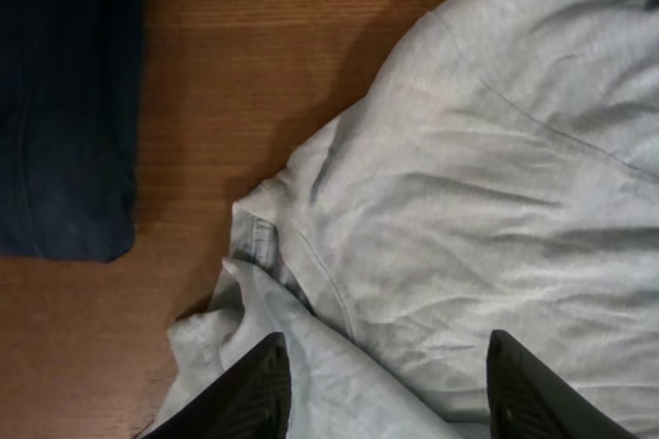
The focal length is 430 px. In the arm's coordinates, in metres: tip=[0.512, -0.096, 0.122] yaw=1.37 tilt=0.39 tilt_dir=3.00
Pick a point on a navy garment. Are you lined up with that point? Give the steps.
Navy garment: pixel (54, 12)
Spot straight below the gripper: (395, 253)
Offset right in the image ≈ -0.141 m
Offset up in the image ≈ 0.106 m
Image right, in the arm's axes = (cos(yaw), sin(yaw)) = (cos(1.37), sin(1.37)) = (0.199, 0.980)
Image up, in the arm's axes = (-sin(yaw), cos(yaw)) = (-0.980, 0.199)
Move = offset right × image right + offset up × image up = -0.141 × (0.199, 0.980) + 0.106 × (-0.980, 0.199) = (-0.132, -0.117) m
New position = tip + move = (0.512, -0.096) + (-0.132, -0.117) = (0.380, -0.213) m
Length of the move = √((-0.132)² + (-0.117)²) = 0.176 m
Lined up (within 0.02 m)? 0.176 ≥ 0.02, so no
